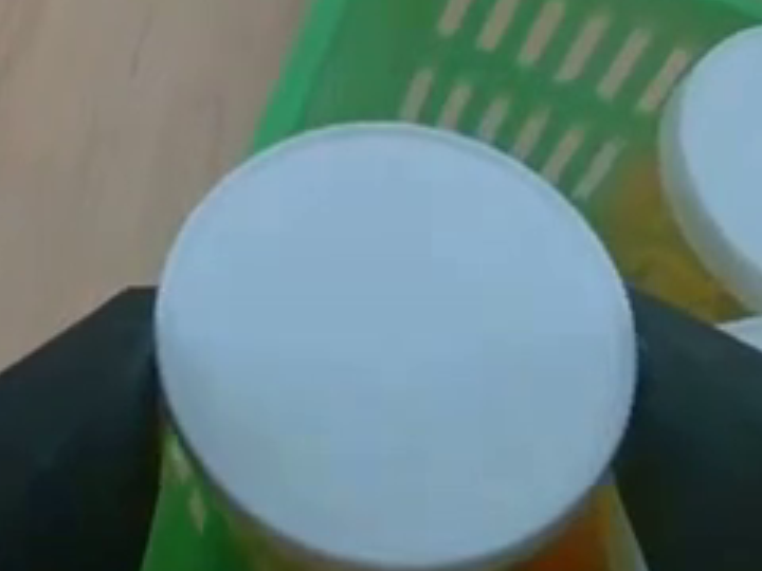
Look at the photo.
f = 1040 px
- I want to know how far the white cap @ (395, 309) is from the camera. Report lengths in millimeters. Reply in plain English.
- 97 millimeters or so.
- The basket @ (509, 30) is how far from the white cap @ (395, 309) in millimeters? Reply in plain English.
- About 81 millimeters.
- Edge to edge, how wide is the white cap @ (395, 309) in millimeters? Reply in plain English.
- Looks like 44 millimeters.
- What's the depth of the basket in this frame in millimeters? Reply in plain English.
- The depth is 165 millimeters.
